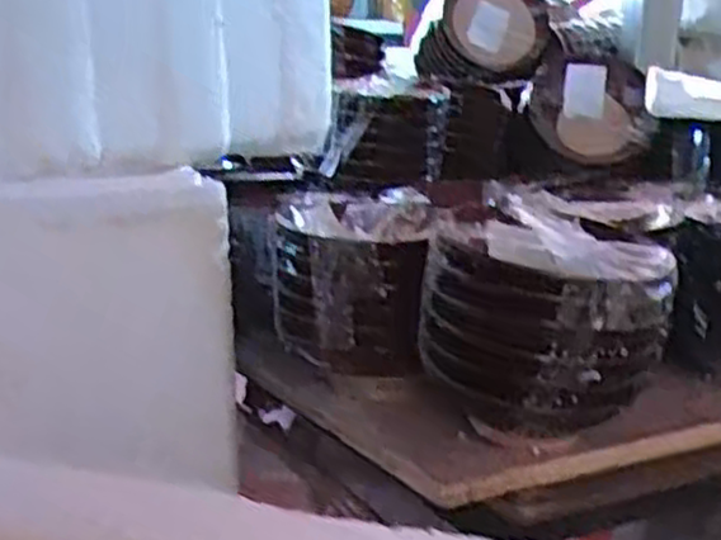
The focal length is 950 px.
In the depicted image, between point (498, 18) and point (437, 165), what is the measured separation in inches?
16.36

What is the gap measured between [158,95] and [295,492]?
458 mm

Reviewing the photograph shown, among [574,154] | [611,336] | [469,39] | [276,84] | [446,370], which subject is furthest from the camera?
[469,39]

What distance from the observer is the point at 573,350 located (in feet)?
1.911

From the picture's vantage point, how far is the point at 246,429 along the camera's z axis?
41.79 inches

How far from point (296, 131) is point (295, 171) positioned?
216 millimetres

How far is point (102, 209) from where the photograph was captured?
722 millimetres

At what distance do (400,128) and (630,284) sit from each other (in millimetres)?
468

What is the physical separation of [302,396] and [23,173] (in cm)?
28.1

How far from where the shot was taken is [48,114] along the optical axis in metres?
0.678

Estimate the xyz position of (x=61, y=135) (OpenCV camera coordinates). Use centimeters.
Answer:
(-21.6, -9.8, 69.0)

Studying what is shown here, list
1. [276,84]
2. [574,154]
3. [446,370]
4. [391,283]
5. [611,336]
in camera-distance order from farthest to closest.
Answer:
[574,154]
[276,84]
[391,283]
[446,370]
[611,336]

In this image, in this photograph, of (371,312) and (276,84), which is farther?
(276,84)

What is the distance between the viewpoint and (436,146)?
1042 mm

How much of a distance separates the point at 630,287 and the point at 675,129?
2.220 ft

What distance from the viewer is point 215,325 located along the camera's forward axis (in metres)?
0.733

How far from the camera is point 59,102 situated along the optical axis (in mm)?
681

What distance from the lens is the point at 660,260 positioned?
24.64 inches

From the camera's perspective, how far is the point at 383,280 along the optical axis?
2.343 feet

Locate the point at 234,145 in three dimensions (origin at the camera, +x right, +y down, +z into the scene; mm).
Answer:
(-107, -106, 809)

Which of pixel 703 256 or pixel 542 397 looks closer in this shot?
pixel 542 397

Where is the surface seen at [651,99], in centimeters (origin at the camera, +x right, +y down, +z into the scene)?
(32.4, -19.0, 106.4)

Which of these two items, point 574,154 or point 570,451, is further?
point 574,154
